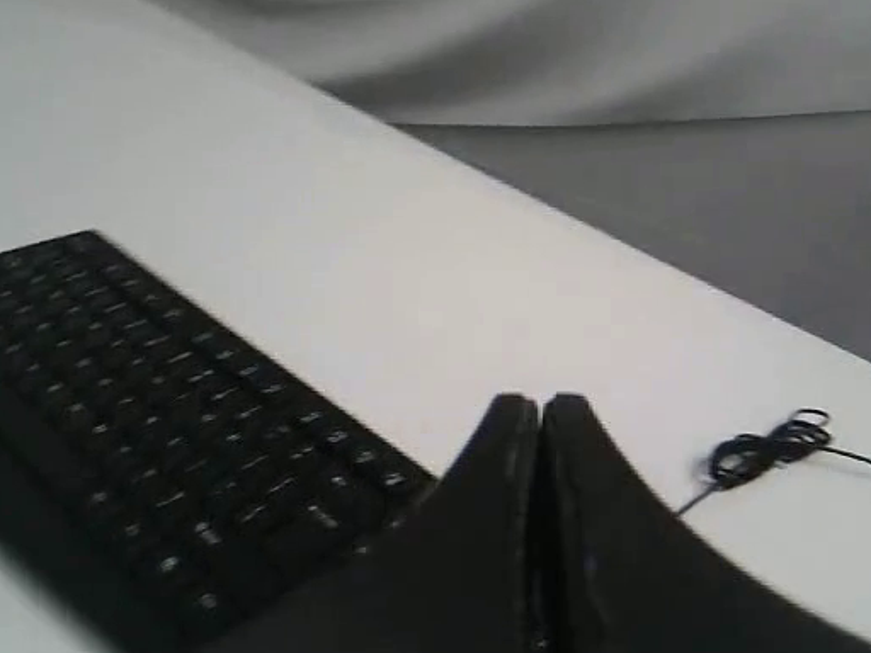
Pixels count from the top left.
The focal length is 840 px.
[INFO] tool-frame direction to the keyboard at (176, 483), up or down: Down
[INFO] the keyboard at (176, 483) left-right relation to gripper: Left
